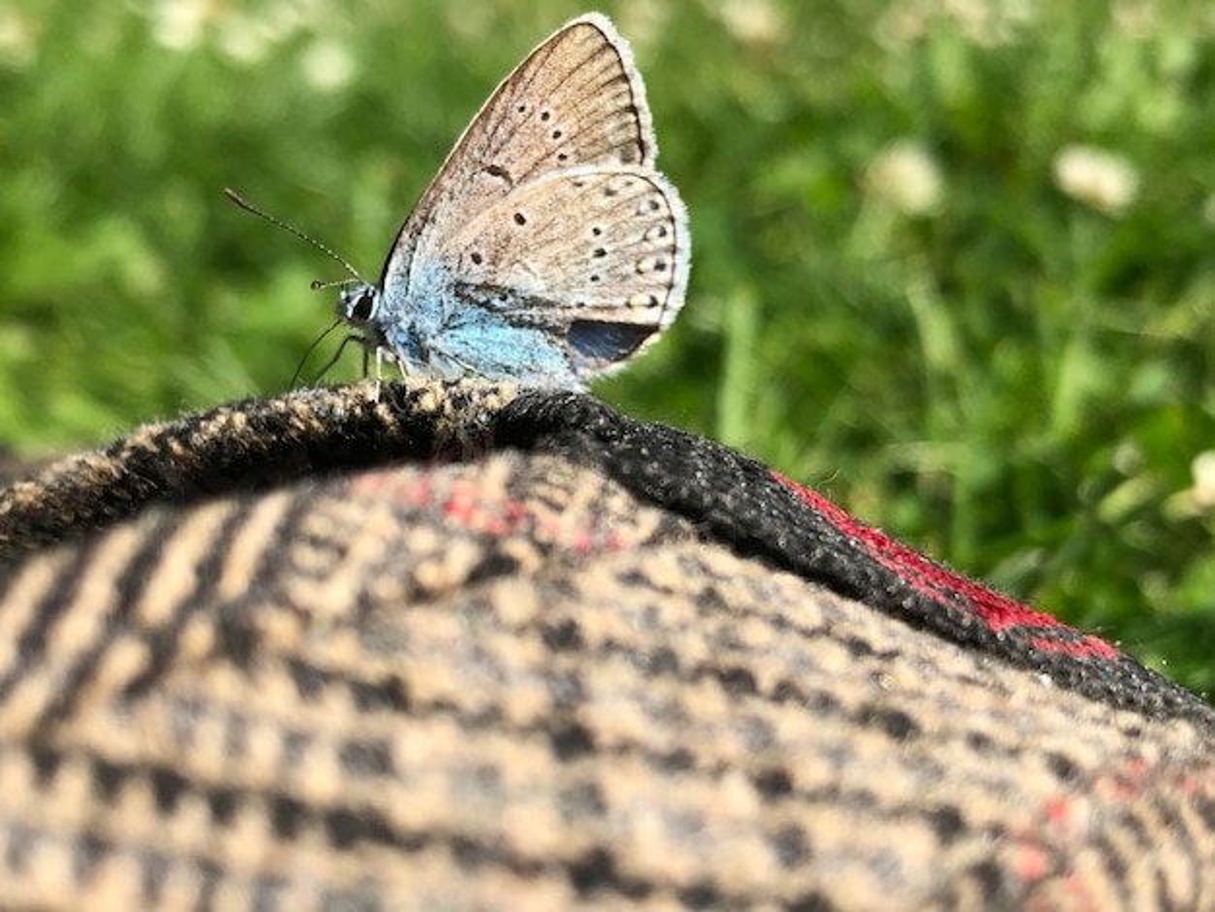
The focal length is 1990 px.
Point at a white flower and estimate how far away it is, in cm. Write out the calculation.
Location: (1097, 177)
Endpoints: (1054, 160), (1138, 195)
Size in pixels = √((1138 − 1054)² + (195 − 160)²) = 91 px
Physical size ≈ 1.9 cm
Depth = focal length × physical size / size in pixels = 1990 × 1.9 / 91 = 41.5 cm
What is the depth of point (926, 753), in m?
0.20
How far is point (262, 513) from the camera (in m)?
0.20
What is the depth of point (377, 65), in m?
0.54
